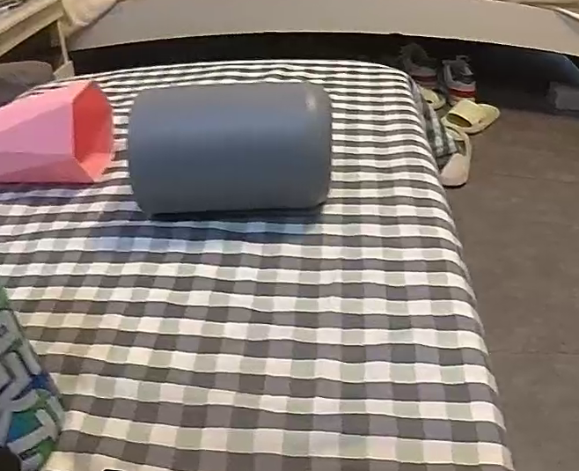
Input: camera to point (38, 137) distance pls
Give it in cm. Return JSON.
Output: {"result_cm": 32}
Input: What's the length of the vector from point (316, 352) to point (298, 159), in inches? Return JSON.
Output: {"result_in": 4}
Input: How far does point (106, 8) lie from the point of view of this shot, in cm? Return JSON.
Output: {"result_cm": 148}
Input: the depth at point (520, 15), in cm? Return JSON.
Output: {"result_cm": 139}
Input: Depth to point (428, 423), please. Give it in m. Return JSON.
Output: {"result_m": 0.18}
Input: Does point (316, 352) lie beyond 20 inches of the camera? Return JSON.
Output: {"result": false}
